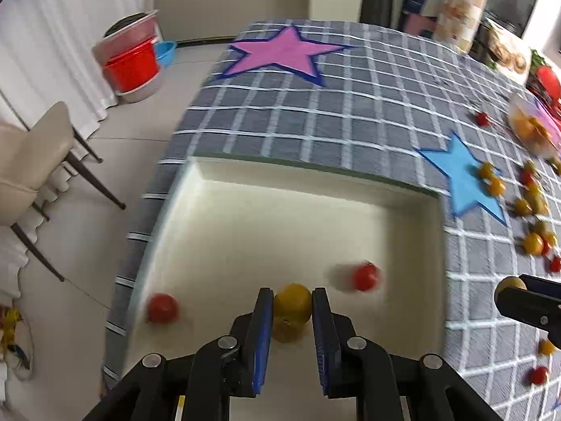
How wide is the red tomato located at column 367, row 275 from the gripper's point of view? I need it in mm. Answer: 18 mm
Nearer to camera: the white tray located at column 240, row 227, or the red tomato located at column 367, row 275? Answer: Pretty sure it's the red tomato.
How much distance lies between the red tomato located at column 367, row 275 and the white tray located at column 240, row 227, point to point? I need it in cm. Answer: Looks like 10.3 cm.
